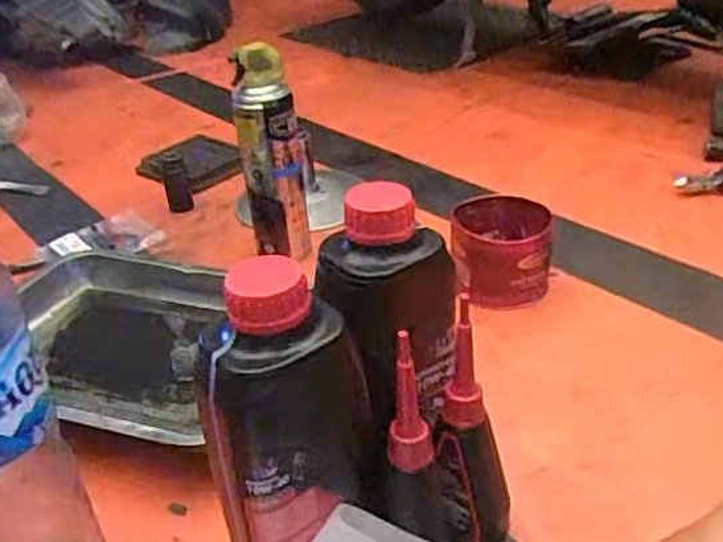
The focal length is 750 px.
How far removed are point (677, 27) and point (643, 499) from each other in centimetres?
124.0

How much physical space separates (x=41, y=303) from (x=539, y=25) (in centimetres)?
140.8

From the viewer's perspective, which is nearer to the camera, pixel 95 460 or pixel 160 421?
pixel 95 460

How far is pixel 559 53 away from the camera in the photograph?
137.5 centimetres

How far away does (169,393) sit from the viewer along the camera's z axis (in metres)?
0.69

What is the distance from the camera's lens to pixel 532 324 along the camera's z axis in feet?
2.42

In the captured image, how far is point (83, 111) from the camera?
153.3 cm

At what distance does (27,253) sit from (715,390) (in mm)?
835

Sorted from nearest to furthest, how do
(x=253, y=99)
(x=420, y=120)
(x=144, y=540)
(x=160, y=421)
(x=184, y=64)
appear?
(x=144, y=540) → (x=160, y=421) → (x=253, y=99) → (x=420, y=120) → (x=184, y=64)

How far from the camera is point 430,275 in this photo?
0.49m

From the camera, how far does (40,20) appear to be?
73.75 inches

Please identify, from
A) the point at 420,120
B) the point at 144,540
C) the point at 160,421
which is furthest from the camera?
the point at 420,120

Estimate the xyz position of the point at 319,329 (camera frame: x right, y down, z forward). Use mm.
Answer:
(-23, 31, 399)

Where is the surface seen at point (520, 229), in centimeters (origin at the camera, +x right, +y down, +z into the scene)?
(16.7, -4.4, 79.5)

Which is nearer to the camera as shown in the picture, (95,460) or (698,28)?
(95,460)

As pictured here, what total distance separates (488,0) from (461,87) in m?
0.55

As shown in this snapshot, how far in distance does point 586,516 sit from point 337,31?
6.804 ft

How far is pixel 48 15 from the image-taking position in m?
1.88

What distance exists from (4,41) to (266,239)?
121.7 centimetres

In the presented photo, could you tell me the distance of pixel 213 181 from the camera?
3.642 feet

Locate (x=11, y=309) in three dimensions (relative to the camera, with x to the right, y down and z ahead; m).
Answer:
(-0.179, 0.020, 0.378)

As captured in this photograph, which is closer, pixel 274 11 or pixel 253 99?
pixel 253 99

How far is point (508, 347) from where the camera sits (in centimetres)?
70.5
